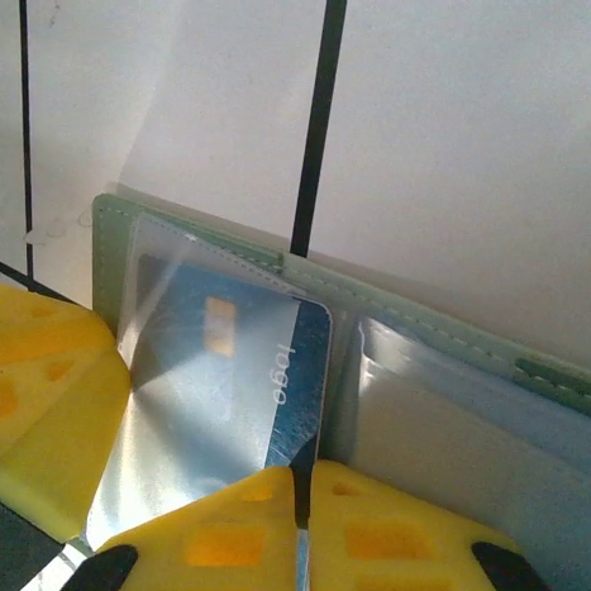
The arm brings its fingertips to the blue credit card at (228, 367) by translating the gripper 14 millimeters to the left, 17 millimeters up and 17 millimeters forward.
